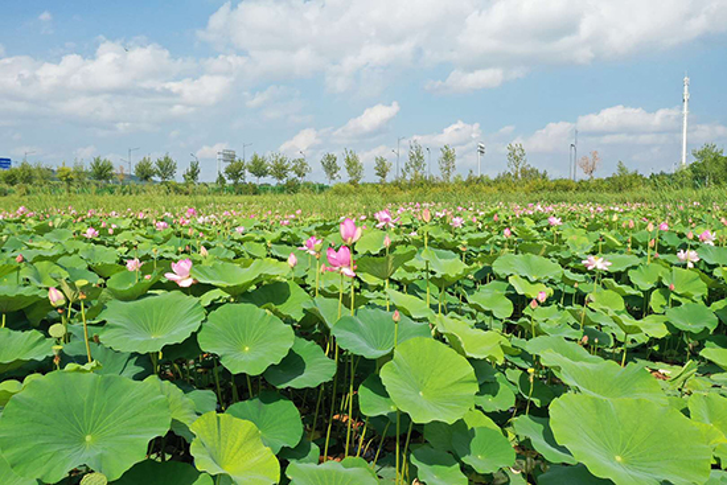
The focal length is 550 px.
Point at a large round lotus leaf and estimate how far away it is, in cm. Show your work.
Position in the image: (151, 321)
Edge pixels: (102, 332), (204, 312)
Size in the image = √((204 - 102)² + (332 - 312)²) = 104 px
Real size ≈ 48.0 cm
Depth = focal length · real size / size in the image = 550 · 48.0 / 104 = 253.8 cm
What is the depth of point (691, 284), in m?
3.159
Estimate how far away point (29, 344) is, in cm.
249.3
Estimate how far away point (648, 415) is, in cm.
239.4
